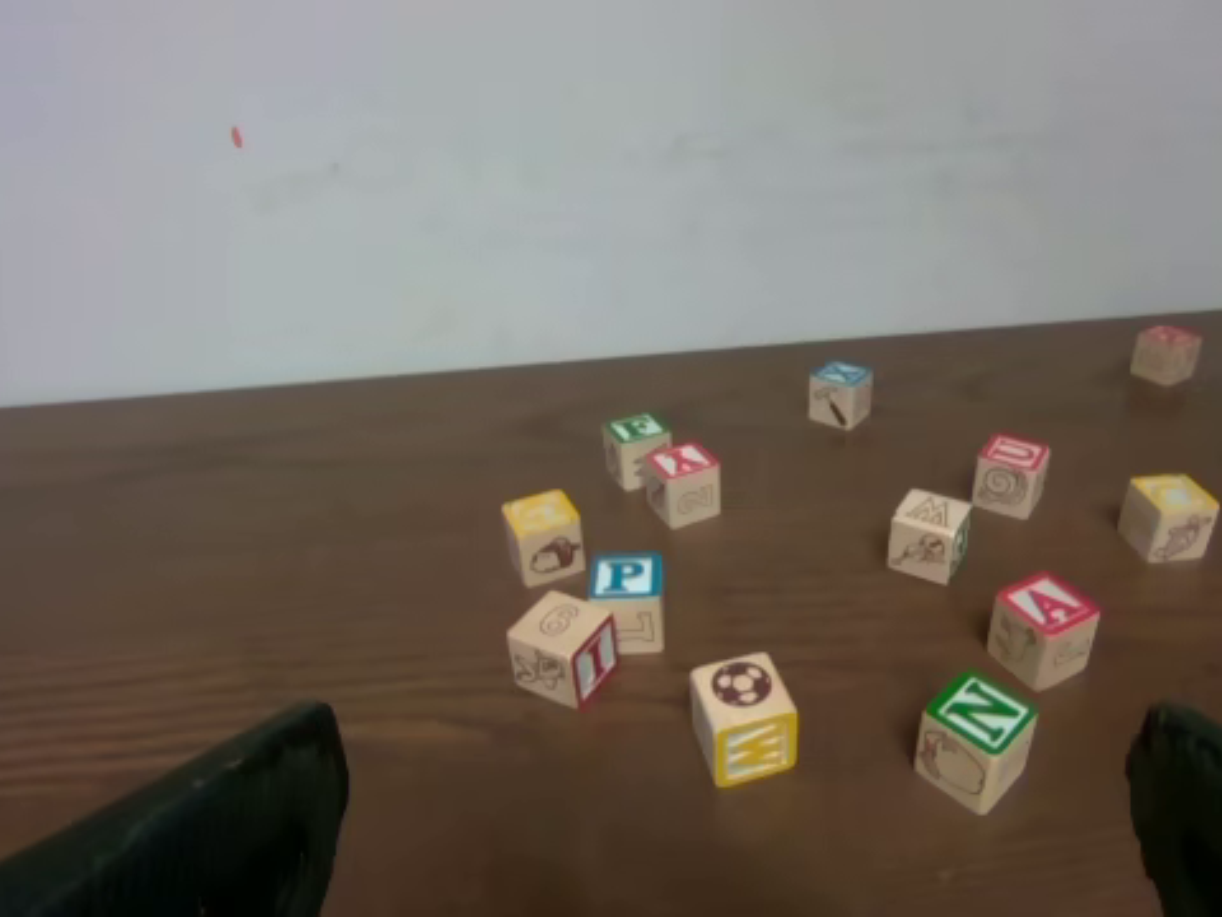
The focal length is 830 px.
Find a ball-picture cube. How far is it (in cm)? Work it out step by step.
Location: (546, 520)
Edge pixels: (510, 546), (582, 528)
Apparent size = √((582 - 510)² + (546 - 528)²) = 74 px
True size ≈ 3.3 cm
Distance = focal length · true size / apparent size = 830 · 3.3 / 74 = 37.0 cm
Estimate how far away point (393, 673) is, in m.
0.34
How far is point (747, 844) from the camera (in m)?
0.27
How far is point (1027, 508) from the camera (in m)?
0.42
